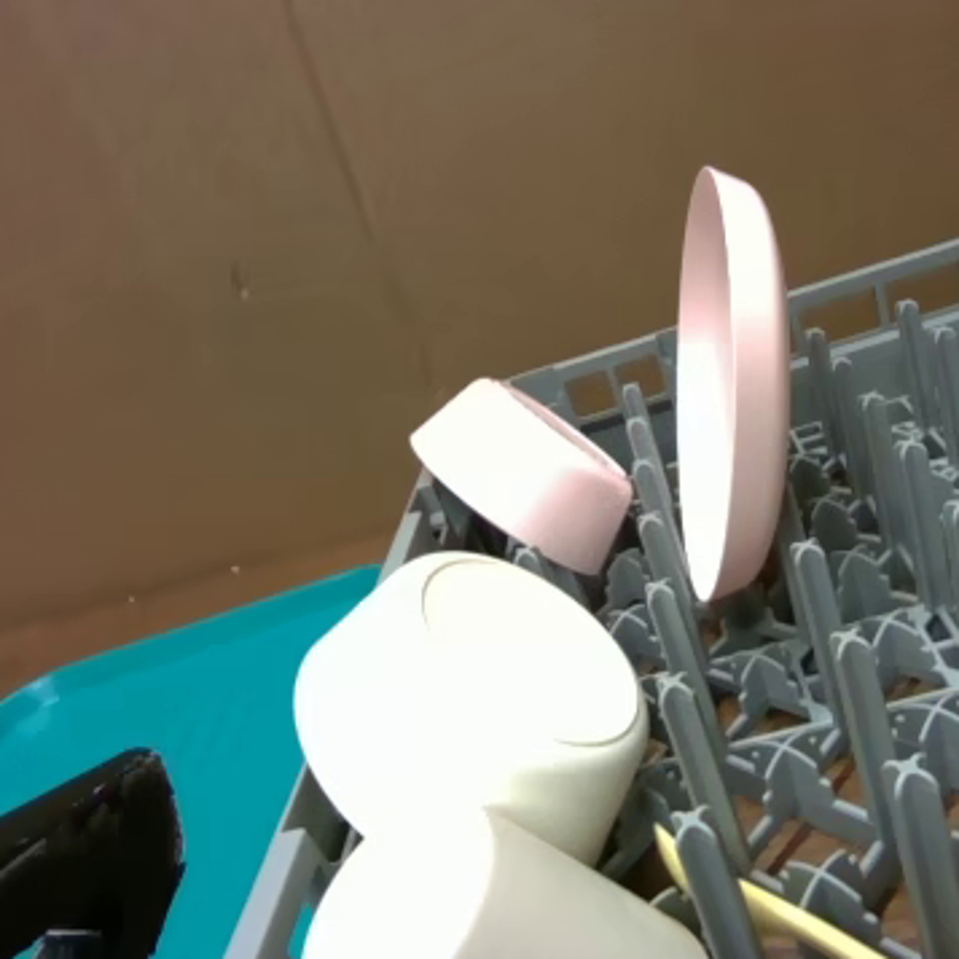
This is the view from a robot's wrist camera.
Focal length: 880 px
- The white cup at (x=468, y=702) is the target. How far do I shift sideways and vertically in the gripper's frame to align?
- 1.4in left, 3.6in down
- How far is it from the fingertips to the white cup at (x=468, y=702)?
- 6.4in
